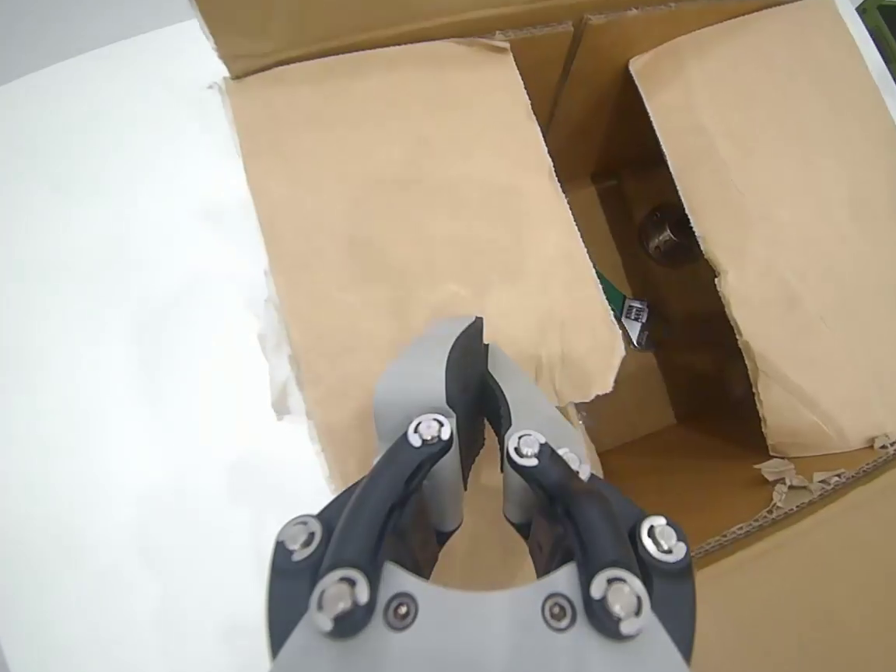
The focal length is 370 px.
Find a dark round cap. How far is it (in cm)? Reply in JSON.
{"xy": [659, 237], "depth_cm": 31.0}
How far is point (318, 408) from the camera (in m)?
0.133
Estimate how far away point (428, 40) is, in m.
0.156
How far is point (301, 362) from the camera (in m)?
0.135
